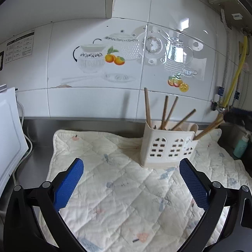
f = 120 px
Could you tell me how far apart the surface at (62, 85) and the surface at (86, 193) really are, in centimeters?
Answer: approx. 34.0cm
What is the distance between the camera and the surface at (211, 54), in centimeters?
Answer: approx. 34.6cm
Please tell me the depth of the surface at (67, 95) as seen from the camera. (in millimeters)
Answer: approx. 366mm
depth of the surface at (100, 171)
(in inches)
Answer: approx. 13.1in
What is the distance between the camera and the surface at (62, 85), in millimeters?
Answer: approx. 348mm
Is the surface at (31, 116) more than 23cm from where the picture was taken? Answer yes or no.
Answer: yes
